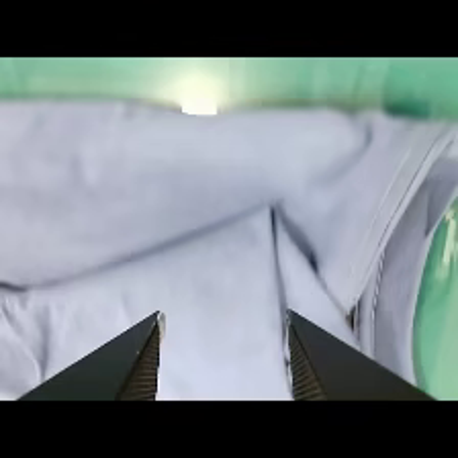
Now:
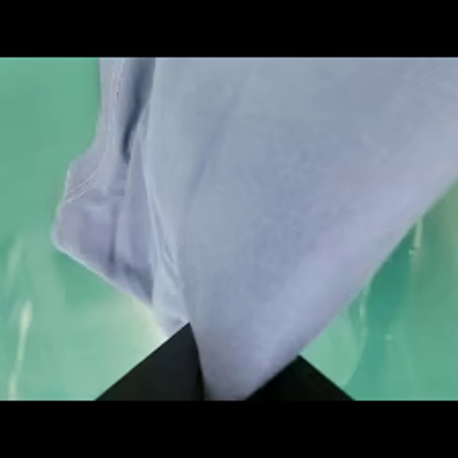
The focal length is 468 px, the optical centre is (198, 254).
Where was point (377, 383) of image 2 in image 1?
out of view
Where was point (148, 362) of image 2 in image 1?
on the gripper
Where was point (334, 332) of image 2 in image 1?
out of view
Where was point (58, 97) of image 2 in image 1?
out of view
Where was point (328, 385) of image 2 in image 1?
on the gripper
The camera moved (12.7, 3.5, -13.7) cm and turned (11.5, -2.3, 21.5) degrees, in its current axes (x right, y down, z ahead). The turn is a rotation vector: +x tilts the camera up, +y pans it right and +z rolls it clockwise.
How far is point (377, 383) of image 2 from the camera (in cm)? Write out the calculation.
Same point in image 1: out of view, so can't triangulate
Depth ~ 37.8 cm
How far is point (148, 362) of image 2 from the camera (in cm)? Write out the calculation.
Same point in image 1: it moves with the camera, so can't triangulate
Depth ~ 12.1 cm
